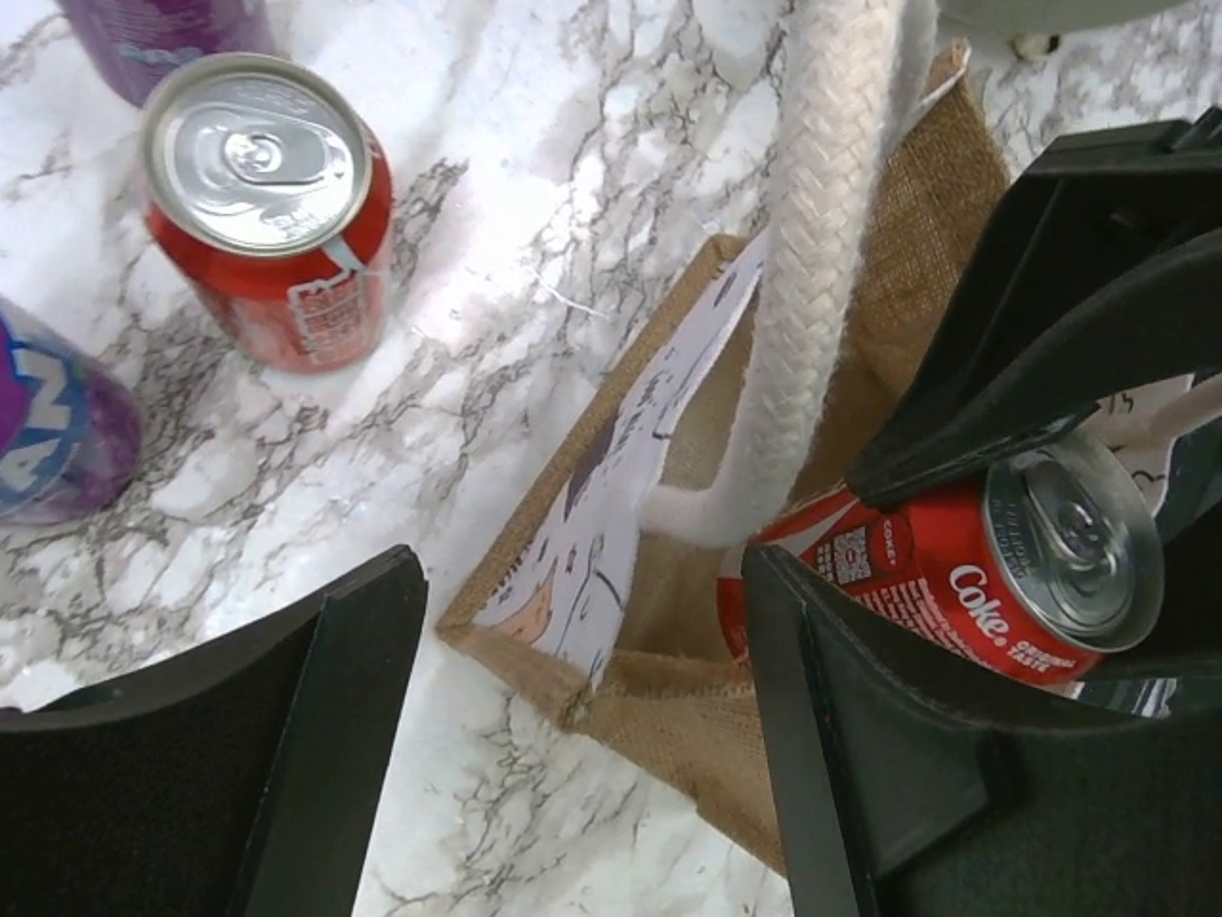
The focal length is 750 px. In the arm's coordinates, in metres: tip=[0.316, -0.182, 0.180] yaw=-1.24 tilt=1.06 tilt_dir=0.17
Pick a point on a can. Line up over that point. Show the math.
Can: at (995, 572)
Spot straight below the gripper: (487, 577)
Error right in the image ≈ 0.085 m
Error up in the image ≈ -0.003 m
Image right, in the arm's axes = (cos(yaw), sin(yaw)) = (cos(-1.24), sin(-1.24)) = (0.325, -0.946)
Image up, in the arm's axes = (-sin(yaw), cos(yaw)) = (0.946, 0.325)
Move = error right * image right + error up * image up = 0.085 * (0.325, -0.946) + (-0.003) * (0.946, 0.325) = (0.025, -0.081) m
Target = tip + move = (0.316, -0.182) + (0.025, -0.081) = (0.341, -0.263) m
Length of the move = sqrt(0.025^2 + (-0.081)^2) = 0.085 m
Lined up before moving (within 0.02 m)? 0.085 >= 0.02, so no
